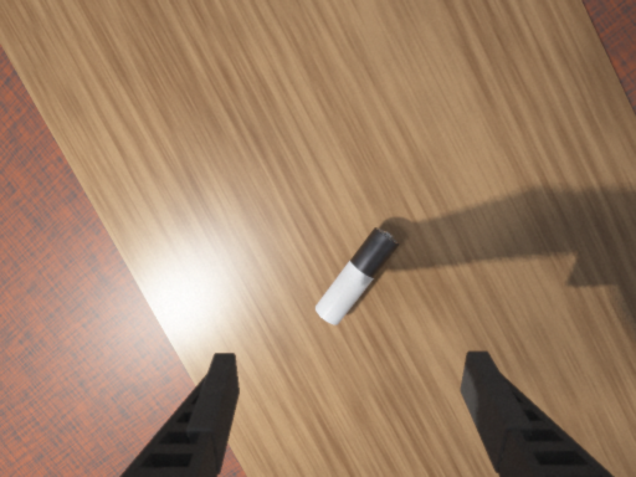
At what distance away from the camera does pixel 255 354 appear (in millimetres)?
215

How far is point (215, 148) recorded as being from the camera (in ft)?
0.661

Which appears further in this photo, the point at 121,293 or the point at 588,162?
the point at 121,293

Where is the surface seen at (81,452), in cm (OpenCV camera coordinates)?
(-14.4, 13.1, 24.3)

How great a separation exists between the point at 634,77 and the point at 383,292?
0.472 feet

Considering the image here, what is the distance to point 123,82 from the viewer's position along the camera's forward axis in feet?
0.668

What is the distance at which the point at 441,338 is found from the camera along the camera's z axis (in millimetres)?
199

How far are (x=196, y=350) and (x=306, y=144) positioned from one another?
12.7 cm

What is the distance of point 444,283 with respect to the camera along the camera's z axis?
0.638 ft

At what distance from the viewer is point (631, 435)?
192mm

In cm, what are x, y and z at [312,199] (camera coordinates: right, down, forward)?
(-0.3, -1.9, 19.8)

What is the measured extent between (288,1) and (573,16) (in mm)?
125

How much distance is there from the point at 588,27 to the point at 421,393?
183 millimetres

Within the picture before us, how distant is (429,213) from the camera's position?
0.191m

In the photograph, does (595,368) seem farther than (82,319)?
No

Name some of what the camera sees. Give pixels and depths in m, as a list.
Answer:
- battery (357,276): 0.186 m

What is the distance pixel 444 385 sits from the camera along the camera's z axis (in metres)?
0.202

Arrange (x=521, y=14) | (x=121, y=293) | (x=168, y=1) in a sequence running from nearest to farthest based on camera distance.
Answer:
(x=521, y=14)
(x=168, y=1)
(x=121, y=293)
